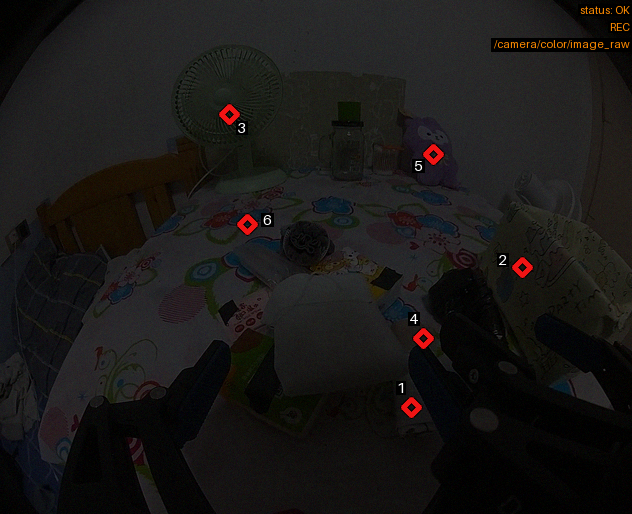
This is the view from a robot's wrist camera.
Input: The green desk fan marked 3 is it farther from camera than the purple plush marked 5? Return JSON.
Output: {"answer": false}
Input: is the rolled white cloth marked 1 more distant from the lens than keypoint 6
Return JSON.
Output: {"answer": false}
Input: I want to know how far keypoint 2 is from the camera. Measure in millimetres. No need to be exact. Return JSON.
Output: {"answer_mm": 161}
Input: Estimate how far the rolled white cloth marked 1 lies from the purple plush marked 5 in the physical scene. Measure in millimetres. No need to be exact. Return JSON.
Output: {"answer_mm": 577}
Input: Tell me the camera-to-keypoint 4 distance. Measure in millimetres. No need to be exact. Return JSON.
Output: {"answer_mm": 164}
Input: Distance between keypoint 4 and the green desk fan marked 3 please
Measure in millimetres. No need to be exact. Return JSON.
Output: {"answer_mm": 451}
